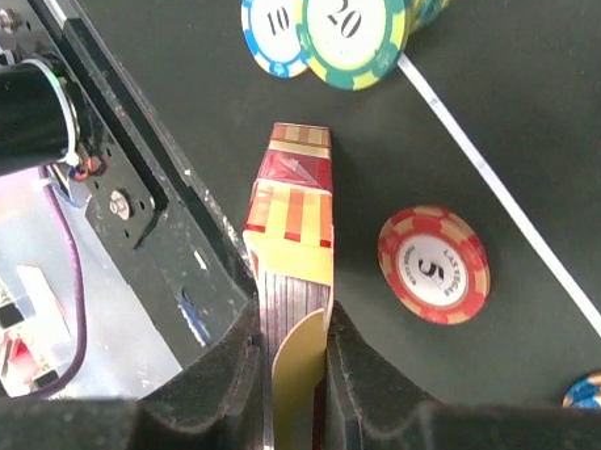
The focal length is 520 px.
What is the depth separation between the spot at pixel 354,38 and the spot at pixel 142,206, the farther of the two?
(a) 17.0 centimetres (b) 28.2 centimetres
(a) 17.0 centimetres
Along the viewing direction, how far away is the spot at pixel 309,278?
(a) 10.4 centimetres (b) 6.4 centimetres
(a) 10.4 centimetres
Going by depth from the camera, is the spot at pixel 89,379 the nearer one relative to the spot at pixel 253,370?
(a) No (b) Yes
(a) No
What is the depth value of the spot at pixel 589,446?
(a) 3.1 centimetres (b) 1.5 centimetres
(a) 3.1 centimetres
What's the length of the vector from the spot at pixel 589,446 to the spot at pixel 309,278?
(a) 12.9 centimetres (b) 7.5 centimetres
(b) 7.5 centimetres
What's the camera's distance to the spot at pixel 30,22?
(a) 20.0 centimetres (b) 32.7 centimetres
(b) 32.7 centimetres
